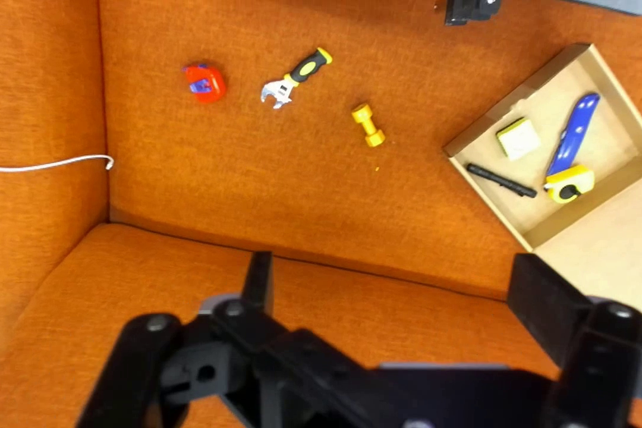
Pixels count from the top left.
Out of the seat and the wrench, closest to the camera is the wrench.
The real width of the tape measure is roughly 5.2cm.
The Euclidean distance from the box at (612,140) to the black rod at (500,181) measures 18.9cm.
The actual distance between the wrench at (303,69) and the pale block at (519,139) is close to 36.8cm.
